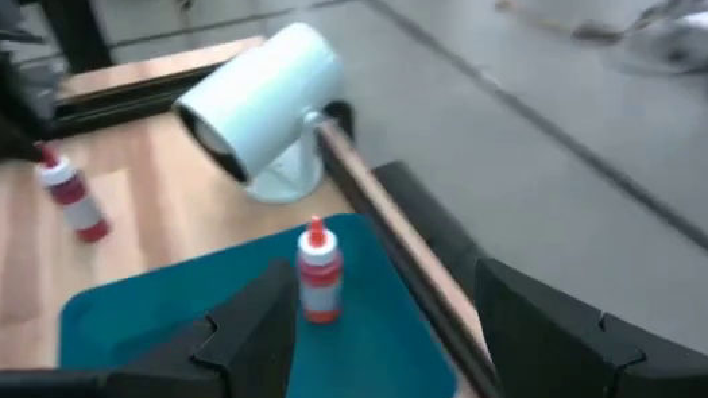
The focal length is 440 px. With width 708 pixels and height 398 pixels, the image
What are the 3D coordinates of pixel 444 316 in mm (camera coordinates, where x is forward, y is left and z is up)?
(389, -80, -105)

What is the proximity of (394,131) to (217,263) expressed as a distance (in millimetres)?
1728

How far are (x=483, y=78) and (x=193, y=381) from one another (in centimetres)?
249.9

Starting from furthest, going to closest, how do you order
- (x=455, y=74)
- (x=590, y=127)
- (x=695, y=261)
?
(x=455, y=74) → (x=590, y=127) → (x=695, y=261)

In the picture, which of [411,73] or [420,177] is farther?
[411,73]

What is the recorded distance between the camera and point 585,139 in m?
1.968

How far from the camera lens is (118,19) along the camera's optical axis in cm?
288.8

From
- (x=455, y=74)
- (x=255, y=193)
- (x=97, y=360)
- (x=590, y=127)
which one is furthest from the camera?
(x=455, y=74)

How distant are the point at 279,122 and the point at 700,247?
67.18 inches

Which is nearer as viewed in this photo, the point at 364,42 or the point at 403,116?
the point at 403,116

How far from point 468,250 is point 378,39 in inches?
83.16

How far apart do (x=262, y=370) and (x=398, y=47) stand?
8.955 feet

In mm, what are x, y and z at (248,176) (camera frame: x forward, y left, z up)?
(422, 103, 22)

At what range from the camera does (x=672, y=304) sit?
53.56 inches

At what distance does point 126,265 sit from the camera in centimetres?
43.9

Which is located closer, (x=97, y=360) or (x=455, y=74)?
(x=97, y=360)

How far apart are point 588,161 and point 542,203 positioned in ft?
1.212

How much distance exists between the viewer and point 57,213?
0.487 meters

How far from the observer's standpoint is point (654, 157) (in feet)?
6.176

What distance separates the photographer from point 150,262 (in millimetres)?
441

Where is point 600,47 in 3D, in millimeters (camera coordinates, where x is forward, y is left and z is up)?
(2607, -1473, 903)

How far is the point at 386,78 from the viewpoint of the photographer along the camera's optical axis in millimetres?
2371

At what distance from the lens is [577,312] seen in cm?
7.5
